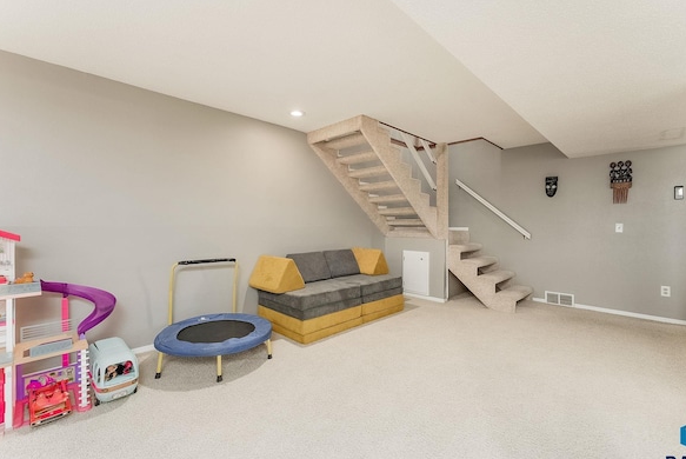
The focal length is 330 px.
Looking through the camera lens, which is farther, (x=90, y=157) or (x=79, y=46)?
(x=90, y=157)

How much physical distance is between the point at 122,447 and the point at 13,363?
0.89 metres

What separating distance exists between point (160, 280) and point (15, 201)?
121 cm

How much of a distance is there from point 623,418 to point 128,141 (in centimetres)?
419

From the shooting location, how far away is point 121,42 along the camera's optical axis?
86.5 inches

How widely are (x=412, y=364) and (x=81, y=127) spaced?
11.1 feet

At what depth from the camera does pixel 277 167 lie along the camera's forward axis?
4.07 metres

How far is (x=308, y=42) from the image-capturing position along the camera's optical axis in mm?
2161

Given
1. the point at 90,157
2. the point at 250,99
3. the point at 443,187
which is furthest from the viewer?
the point at 443,187

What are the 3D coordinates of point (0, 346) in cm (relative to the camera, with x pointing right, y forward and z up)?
(-219, 209, -75)

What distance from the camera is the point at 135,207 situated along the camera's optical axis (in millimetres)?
2947

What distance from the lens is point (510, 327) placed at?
147 inches

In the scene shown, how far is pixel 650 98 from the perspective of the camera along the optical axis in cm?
251

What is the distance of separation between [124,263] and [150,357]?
34.1 inches

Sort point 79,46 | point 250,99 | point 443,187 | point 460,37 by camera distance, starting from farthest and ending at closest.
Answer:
point 443,187 → point 250,99 → point 79,46 → point 460,37

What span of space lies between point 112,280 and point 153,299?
15.3 inches

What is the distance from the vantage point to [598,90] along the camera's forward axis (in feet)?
7.81

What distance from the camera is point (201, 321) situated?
9.95 feet

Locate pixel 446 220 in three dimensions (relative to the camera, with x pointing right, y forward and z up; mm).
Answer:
(1531, 4835, 133)

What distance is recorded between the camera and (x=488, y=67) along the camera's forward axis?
6.83 ft

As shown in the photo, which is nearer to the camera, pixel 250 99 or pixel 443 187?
pixel 250 99

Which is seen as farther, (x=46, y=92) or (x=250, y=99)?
(x=250, y=99)

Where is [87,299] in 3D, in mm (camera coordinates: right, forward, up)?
(-2023, 2585, -553)
